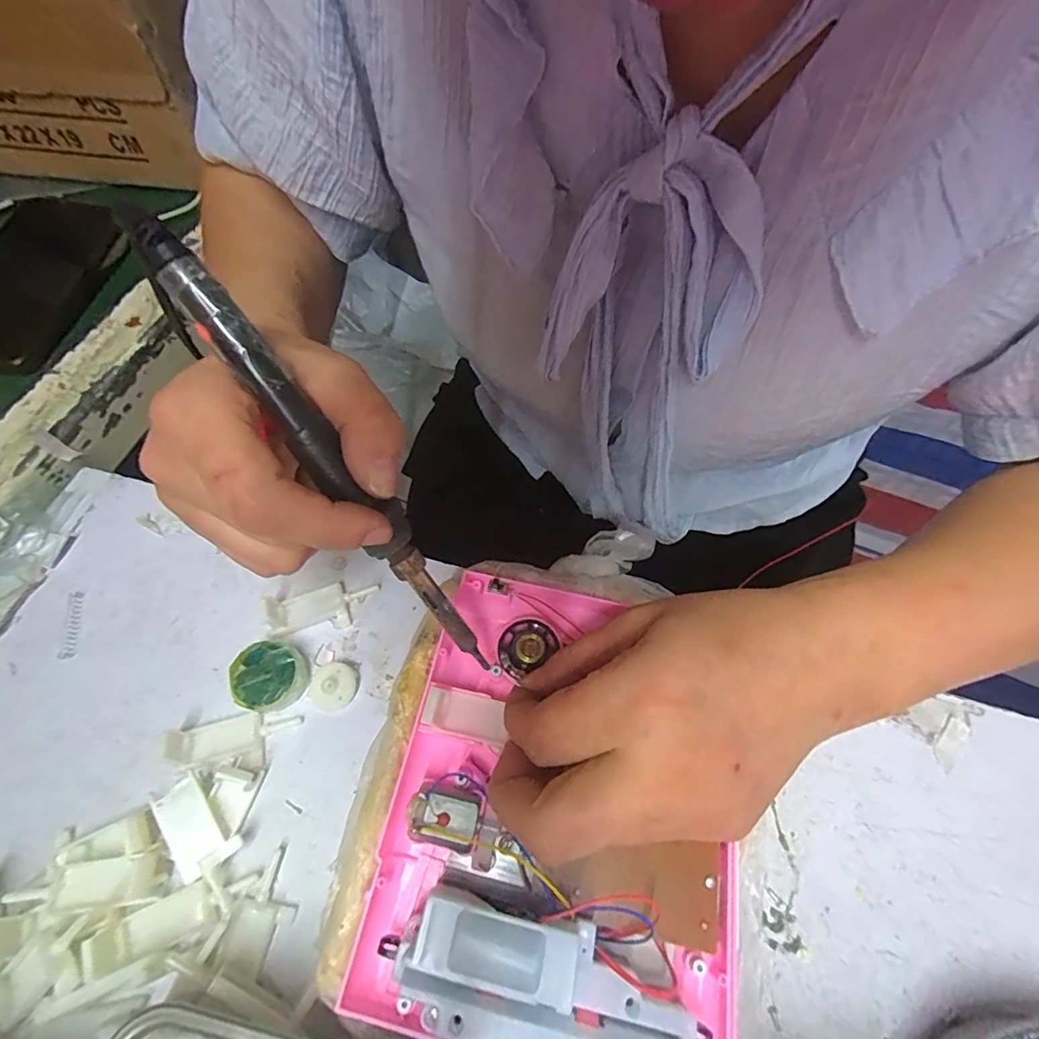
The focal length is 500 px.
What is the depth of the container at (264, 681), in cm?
25.0
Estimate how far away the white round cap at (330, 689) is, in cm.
25.3
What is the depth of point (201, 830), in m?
0.22
